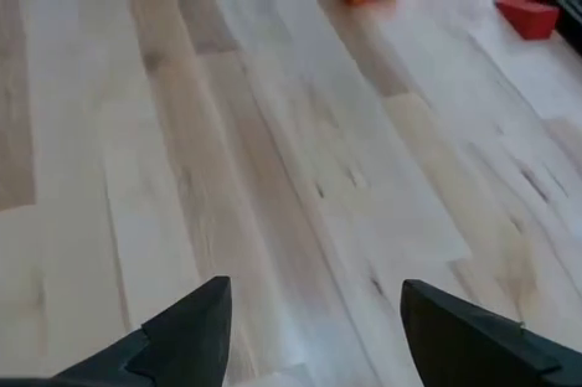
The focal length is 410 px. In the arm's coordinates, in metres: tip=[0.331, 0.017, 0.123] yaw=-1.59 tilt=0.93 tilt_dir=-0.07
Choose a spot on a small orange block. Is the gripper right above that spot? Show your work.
Small orange block: at (531, 17)
Going straight down, the gripper lands at: (288, 385)
Error right in the picture ≈ 0.236 m
Error up in the picture ≈ 0.335 m
Picture right, in the arm's axes = (cos(yaw), sin(yaw)) = (cos(-1.59), sin(-1.59)) = (-0.019, -1.000)
Picture up, in the arm's axes = (-sin(yaw), cos(yaw)) = (1.000, -0.019)
Move = error right × picture right + error up × picture up = 0.236 × (-0.019, -1.000) + 0.335 × (1.000, -0.019) = (0.331, -0.242) m
New position = tip + move = (0.331, 0.017) + (0.331, -0.242) = (0.662, -0.225) m
Distance to move = √(0.331² + (-0.242)²) = 0.410 m
Lined up (within 0.02 m)? 0.410 ≥ 0.02, so no
